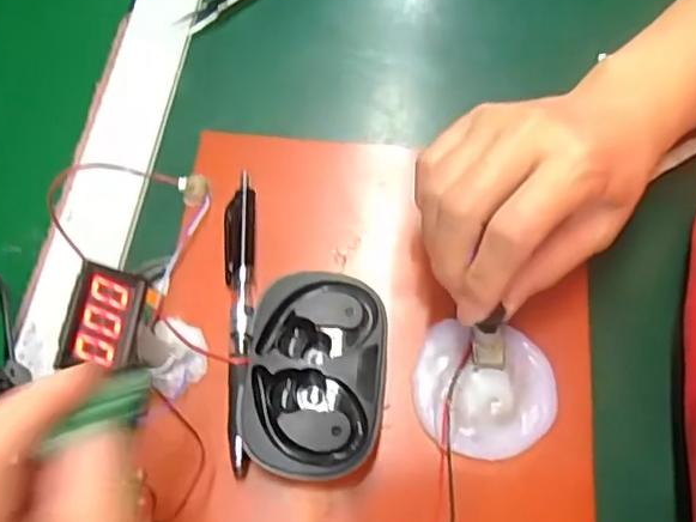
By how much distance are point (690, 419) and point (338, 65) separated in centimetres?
25.8

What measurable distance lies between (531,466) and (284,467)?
109 millimetres

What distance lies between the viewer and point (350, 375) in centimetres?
28.6

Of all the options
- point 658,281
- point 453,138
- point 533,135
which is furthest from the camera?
point 658,281

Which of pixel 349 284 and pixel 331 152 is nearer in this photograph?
pixel 349 284

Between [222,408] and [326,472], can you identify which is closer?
[326,472]

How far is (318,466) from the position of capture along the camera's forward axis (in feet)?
0.90

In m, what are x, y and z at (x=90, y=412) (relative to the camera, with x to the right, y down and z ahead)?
(-0.077, 0.045, 0.201)

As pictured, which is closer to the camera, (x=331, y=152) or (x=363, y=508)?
(x=363, y=508)

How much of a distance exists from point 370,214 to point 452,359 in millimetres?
84

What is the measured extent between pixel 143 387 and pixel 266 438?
0.08m

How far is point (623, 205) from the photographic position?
0.29m

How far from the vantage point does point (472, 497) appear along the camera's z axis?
0.963 feet

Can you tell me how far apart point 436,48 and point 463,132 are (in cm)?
12.8

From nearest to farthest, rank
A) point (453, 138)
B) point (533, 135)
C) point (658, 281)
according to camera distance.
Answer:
point (533, 135) → point (453, 138) → point (658, 281)

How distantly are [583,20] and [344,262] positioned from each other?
220 millimetres

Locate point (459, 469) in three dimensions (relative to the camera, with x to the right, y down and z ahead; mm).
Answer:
(49, 92, 298)

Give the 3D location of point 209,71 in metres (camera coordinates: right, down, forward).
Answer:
(-0.080, -0.109, 0.391)

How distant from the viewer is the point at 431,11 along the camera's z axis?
0.42 metres

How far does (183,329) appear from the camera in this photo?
0.32m

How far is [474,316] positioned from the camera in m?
0.28

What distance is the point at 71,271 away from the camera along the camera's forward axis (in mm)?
341

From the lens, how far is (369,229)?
1.112ft
